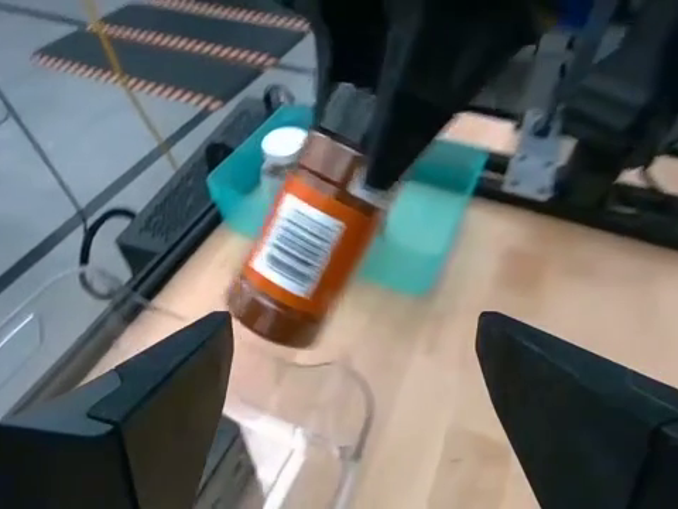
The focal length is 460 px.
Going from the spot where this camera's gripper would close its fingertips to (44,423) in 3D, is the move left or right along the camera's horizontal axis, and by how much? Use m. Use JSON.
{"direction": "left", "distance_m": 0.042}

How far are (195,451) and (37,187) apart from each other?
2.216 m

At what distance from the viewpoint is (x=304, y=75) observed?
99.17 inches

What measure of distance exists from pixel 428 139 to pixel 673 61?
1.184 feet

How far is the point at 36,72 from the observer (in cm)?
258.9

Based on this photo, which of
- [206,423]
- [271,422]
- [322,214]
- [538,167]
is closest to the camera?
[206,423]

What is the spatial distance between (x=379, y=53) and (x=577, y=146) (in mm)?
369

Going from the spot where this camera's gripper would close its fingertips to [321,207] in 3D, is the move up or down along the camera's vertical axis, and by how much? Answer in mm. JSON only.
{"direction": "up", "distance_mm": 37}

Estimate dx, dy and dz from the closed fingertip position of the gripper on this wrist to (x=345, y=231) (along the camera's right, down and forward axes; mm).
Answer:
(-1, -29, 61)

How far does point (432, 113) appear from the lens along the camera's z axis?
158 mm

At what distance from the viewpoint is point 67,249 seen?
1.628m

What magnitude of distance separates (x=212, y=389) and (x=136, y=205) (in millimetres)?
1890

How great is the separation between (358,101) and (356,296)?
298 mm

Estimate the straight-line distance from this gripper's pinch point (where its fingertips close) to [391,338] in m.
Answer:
0.318

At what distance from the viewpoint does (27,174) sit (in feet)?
6.346

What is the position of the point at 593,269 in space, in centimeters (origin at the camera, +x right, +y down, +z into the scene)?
(25.9, 1.5, 47.9)

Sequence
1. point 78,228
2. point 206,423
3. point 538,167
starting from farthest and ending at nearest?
point 78,228 → point 538,167 → point 206,423

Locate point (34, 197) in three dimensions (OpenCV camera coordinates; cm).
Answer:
(-127.3, -23.9, 183.0)

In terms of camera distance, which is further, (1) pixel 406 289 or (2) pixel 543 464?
(1) pixel 406 289

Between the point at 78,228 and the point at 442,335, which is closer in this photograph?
the point at 442,335

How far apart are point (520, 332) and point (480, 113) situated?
2.127 ft

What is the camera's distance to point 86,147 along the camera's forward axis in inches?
81.79

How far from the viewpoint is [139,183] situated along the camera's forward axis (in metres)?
1.896

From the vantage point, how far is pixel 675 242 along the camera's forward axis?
1.624 ft

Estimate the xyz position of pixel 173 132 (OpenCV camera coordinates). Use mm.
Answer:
(-798, -587, 2155)

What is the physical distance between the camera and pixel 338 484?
33.4cm

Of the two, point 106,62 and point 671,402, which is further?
point 106,62
